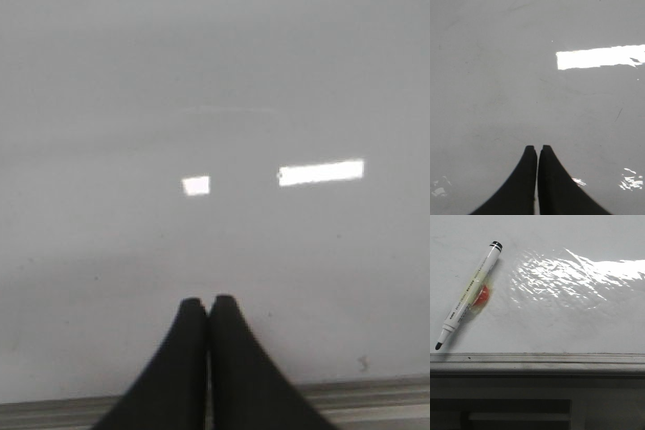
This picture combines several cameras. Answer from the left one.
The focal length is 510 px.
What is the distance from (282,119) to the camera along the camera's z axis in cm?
15.7

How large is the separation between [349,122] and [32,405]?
0.137 meters

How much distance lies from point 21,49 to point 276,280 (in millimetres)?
108

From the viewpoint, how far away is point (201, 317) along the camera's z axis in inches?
4.00

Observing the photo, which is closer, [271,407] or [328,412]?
[271,407]

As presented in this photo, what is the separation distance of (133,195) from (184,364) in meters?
0.087

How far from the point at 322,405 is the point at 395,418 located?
22 mm

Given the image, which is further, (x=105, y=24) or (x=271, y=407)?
(x=105, y=24)

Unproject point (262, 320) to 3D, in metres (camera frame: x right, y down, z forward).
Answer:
(0.015, 0.034, 0.167)

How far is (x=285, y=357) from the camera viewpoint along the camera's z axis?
16.8 cm

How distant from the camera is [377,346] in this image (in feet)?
0.545

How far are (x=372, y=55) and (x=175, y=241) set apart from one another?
8.3 cm

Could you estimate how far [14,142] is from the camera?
162mm

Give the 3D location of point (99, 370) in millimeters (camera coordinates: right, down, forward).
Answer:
(-38, 52, 172)

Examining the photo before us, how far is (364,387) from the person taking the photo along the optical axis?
0.543ft

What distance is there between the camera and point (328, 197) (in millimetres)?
160

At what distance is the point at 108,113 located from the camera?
16.0 centimetres

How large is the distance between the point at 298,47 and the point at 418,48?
1.37 inches

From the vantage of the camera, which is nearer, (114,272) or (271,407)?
(271,407)

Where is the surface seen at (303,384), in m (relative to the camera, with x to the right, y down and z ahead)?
(0.028, 0.054, 0.167)

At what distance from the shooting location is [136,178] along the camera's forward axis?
162mm
